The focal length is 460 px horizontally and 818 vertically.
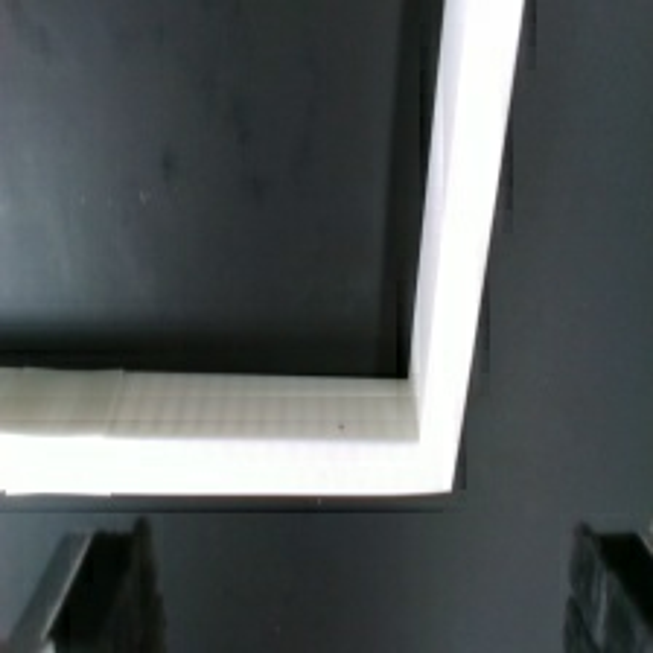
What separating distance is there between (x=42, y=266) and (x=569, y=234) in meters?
0.26

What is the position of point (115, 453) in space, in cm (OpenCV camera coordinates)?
(-10.2, 3.5, 21.8)

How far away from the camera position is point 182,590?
0.29 meters

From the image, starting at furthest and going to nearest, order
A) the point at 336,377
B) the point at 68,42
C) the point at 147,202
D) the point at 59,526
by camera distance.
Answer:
the point at 59,526, the point at 336,377, the point at 147,202, the point at 68,42

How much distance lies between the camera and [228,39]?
0.19 metres

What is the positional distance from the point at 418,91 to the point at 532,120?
54mm

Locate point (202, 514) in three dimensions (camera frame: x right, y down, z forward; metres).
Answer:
(-0.076, 0.064, 0.272)

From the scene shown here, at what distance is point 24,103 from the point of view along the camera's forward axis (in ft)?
0.65

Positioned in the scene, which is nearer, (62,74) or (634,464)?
(62,74)

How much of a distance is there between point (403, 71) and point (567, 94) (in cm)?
7.5

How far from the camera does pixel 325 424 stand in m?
0.23

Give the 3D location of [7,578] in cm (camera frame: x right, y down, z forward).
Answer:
(-19.8, 8.9, 28.1)

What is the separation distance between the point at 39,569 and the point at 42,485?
0.08 m

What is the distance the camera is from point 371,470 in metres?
0.23

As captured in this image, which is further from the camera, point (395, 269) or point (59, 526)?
point (59, 526)

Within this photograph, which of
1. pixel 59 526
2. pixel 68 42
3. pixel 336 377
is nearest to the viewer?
pixel 68 42

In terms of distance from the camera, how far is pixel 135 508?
0.882ft

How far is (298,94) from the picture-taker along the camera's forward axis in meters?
0.20

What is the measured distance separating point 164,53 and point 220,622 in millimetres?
204

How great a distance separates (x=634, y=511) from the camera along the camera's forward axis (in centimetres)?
28.9

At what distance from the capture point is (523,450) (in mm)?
269

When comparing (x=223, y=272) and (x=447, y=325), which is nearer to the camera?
(x=447, y=325)

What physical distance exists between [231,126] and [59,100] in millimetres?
73
